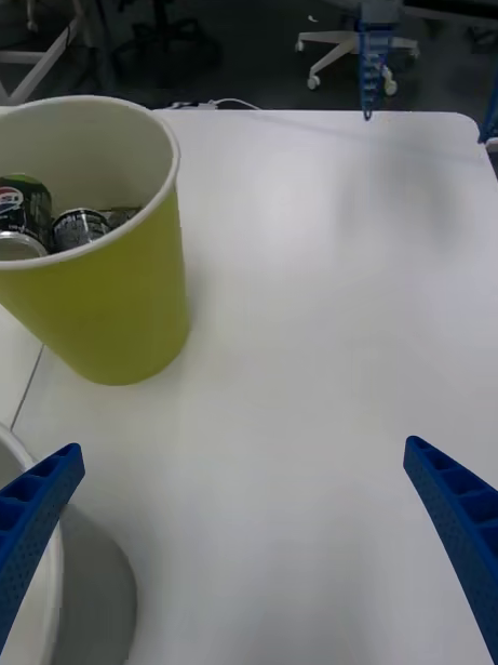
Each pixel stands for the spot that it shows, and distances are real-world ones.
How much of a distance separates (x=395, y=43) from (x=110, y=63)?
1.694m

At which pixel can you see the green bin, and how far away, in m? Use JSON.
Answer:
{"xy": [109, 310], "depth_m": 0.361}

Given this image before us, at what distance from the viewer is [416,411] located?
44.6cm

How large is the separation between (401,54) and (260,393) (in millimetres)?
2673

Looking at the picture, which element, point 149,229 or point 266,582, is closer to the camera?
point 149,229

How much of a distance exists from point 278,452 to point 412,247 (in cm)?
33.5

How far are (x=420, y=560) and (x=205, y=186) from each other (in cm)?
55.8

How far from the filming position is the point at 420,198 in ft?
2.039

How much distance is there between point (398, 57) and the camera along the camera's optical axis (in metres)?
2.416

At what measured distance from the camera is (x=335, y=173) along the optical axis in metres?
0.660

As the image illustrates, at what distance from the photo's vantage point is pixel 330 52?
2.267 metres

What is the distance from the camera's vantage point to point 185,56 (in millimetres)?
2583

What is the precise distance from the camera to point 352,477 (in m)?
0.411

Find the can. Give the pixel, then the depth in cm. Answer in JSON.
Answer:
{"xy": [17, 201], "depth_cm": 35.6}

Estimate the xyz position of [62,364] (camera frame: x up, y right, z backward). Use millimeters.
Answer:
(-38, -218, -494)

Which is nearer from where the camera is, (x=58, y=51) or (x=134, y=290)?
(x=134, y=290)

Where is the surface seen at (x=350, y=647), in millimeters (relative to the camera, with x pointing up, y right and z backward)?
(-254, 82, -339)

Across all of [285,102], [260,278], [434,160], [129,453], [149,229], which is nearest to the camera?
[149,229]

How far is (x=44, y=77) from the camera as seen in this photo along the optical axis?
2558 mm
